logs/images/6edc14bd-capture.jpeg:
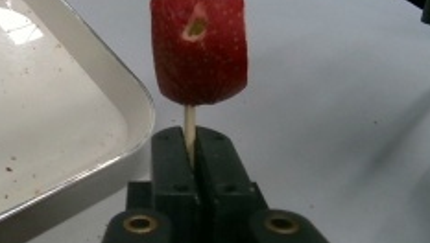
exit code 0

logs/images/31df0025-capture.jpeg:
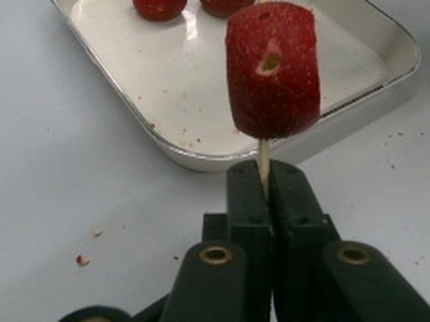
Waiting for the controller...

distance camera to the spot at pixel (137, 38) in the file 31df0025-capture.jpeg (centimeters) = 19.9
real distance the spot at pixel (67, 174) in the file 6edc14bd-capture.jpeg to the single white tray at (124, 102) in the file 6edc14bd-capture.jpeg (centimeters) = 4.7
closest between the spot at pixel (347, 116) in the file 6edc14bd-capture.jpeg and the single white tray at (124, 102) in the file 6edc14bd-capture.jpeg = single white tray at (124, 102) in the file 6edc14bd-capture.jpeg
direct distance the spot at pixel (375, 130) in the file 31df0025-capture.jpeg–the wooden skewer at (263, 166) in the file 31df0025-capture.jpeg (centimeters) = 11.1
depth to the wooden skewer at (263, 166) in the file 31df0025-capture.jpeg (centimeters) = 9.5
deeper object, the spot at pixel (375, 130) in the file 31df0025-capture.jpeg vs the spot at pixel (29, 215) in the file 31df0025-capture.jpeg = spot at pixel (375, 130) in the file 31df0025-capture.jpeg
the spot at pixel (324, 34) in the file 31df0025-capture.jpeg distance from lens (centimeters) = 22.1
